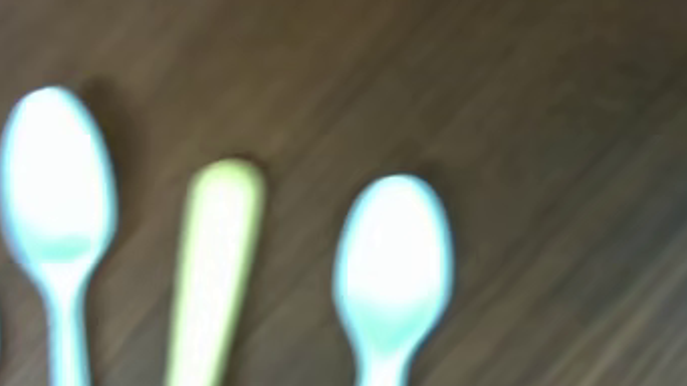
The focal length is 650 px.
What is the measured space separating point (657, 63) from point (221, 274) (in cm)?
15.7

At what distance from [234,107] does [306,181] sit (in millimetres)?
37

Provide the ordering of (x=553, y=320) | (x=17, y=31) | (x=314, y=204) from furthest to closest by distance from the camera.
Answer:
1. (x=17, y=31)
2. (x=314, y=204)
3. (x=553, y=320)

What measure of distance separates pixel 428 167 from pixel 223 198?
2.64 inches

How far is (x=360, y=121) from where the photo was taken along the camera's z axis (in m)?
0.221

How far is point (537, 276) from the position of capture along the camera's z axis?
20.2cm

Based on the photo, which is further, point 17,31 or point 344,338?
point 17,31

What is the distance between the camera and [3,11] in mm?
253

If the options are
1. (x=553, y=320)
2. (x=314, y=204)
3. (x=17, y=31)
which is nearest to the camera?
(x=553, y=320)

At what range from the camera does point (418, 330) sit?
0.202 m

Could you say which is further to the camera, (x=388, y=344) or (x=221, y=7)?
(x=221, y=7)

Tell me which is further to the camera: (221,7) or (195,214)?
(221,7)

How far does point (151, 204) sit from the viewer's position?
0.751 feet

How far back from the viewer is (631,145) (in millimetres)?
204

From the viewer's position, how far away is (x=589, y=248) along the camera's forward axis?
0.657 ft

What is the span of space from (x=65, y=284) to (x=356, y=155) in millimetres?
106

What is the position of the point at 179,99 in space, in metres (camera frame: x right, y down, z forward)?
(-0.056, -0.032, 0.234)

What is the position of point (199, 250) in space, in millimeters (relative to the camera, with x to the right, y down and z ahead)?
(-45, 19, 213)

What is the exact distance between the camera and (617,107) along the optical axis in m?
0.207

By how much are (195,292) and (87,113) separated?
7.8 cm

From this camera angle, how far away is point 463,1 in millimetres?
223

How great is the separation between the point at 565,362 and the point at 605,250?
3.8 cm

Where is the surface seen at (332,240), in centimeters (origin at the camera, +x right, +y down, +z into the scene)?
(-0.3, 1.6, 21.5)
